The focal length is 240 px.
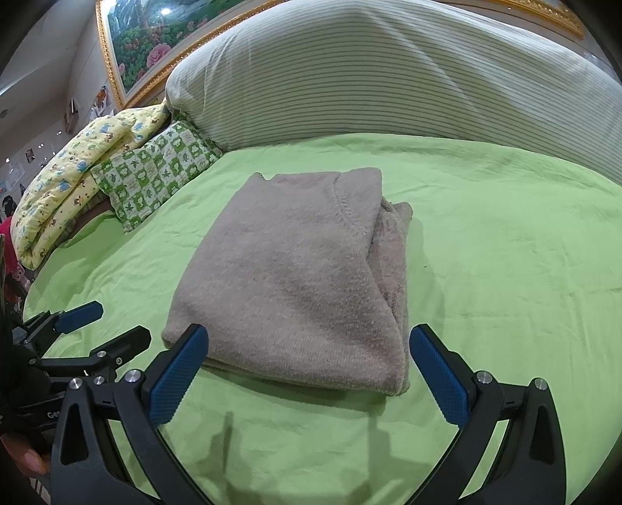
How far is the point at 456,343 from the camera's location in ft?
0.566

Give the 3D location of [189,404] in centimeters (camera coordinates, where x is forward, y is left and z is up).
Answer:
(17.4, 11.2, -14.0)

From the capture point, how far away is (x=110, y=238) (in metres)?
0.451

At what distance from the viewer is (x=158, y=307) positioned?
271 mm

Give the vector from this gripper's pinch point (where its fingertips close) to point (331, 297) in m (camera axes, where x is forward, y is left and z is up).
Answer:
(0.055, -0.017, 0.005)

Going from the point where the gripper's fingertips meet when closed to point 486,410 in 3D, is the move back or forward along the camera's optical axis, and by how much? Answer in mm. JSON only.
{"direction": "back", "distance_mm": 80}

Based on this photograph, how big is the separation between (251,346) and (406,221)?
0.729 feet

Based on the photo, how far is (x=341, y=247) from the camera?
8.14 inches

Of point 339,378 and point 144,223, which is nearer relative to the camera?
point 339,378

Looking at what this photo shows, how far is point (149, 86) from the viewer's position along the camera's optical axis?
2.236 feet

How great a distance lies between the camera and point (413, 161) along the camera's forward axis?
0.366 metres

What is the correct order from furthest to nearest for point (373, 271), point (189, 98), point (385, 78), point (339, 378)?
point (189, 98), point (385, 78), point (373, 271), point (339, 378)

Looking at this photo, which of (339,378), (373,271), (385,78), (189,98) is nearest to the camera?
(339,378)

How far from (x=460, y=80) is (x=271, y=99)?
39.1 cm

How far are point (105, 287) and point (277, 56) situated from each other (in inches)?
22.01

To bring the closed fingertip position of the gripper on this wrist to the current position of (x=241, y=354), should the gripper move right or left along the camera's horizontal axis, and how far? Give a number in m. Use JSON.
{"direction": "left", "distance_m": 0.054}

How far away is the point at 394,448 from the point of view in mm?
126

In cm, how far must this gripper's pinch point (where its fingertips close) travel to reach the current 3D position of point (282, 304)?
6.5

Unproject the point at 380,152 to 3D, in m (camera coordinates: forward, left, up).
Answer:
(0.396, -0.132, 0.192)

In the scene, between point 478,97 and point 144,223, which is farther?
point 144,223

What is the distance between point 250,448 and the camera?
0.464ft

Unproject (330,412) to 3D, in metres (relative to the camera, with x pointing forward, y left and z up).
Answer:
(0.160, -0.017, -0.124)

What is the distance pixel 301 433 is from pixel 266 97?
57.2 centimetres

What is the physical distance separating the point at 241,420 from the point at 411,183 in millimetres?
376

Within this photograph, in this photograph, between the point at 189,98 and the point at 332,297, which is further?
the point at 189,98

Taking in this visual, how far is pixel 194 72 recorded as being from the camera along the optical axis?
0.424m

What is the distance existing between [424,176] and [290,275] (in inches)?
11.14
